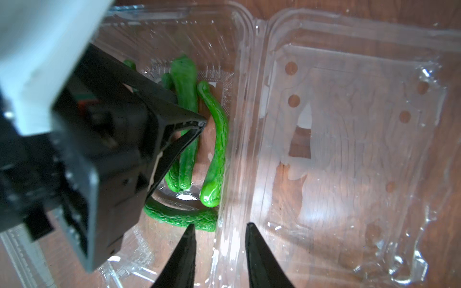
How far off is the container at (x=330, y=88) from the hand's fingertips?
(a) 0.424m
(b) 0.119m
(c) 0.278m
(d) 0.182m
-> (b)
